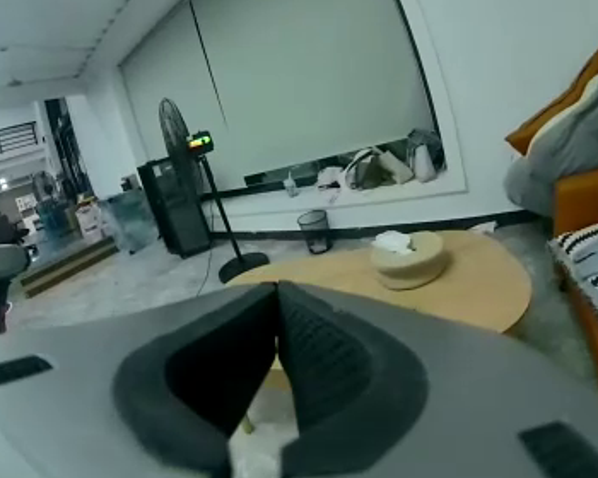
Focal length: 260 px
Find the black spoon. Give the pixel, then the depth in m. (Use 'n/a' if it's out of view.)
n/a
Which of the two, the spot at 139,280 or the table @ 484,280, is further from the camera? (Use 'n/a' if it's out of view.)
Probably the spot at 139,280.
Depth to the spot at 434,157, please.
Around 1.48 m.
